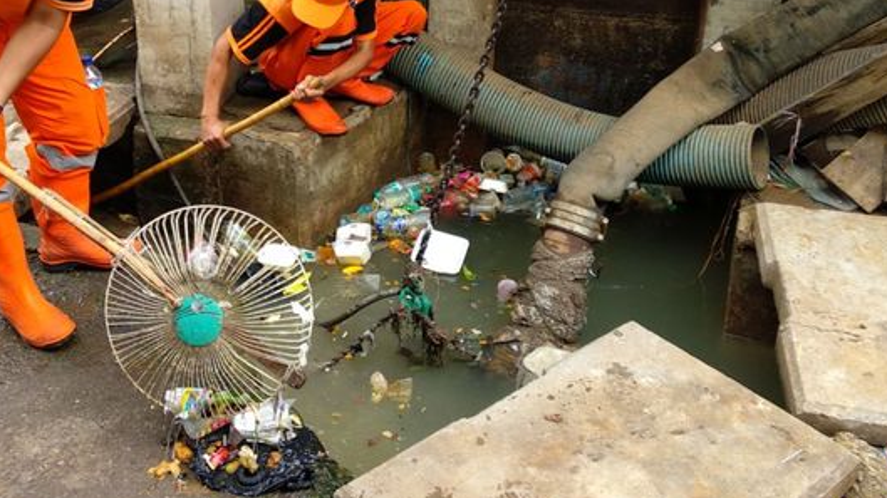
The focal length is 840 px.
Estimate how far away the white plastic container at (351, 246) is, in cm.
465.2
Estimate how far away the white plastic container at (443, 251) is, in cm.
464.5
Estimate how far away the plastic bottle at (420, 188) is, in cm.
534.8
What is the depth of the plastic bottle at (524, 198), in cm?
535.9
